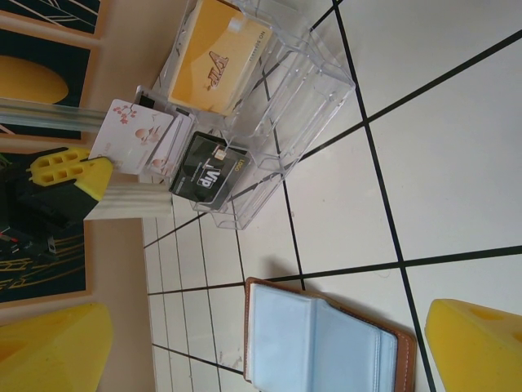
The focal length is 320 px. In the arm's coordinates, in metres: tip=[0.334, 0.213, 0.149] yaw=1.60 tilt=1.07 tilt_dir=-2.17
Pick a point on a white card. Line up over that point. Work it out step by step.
White card: at (134, 135)
Going straight down, the gripper lands at: (482, 271)
Gap right in the picture ~ -0.232 m
Gap up in the picture ~ 0.112 m
Picture right, in the arm's axes = (cos(yaw), sin(yaw)) = (cos(1.60), sin(1.60)) = (-0.029, 1.000)
Picture up, in the arm's axes = (-sin(yaw), cos(yaw)) = (-1.000, -0.029)
Move = gap right * picture right + gap up * picture up = -0.232 * (-0.029, 1.000) + 0.112 * (-1.000, -0.029) = (-0.105, -0.235) m
New position = tip + move = (0.334, 0.213) + (-0.105, -0.235) = (0.229, -0.022) m
Length of the move = sqrt((-0.105)**2 + (-0.235)**2) = 0.257 m
Lined up to begin with (within 0.02 m)? 0.257 >= 0.02, so no
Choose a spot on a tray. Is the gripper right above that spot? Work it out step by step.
Tray: at (318, 73)
Going straight down, the gripper lands at: (482, 271)
Gap right in the picture ~ -0.100 m
Gap up in the picture ~ 0.144 m
Picture right, in the arm's axes = (cos(yaw), sin(yaw)) = (cos(1.60), sin(1.60)) = (-0.029, 1.000)
Picture up, in the arm's axes = (-sin(yaw), cos(yaw)) = (-1.000, -0.029)
Move = gap right * picture right + gap up * picture up = -0.100 * (-0.029, 1.000) + 0.144 * (-1.000, -0.029) = (-0.141, -0.104) m
New position = tip + move = (0.334, 0.213) + (-0.141, -0.104) = (0.193, 0.109) m
Length of the move = sqrt((-0.141)**2 + (-0.104)**2) = 0.175 m
Lined up (within 0.02 m)? 0.175 >= 0.02, so no
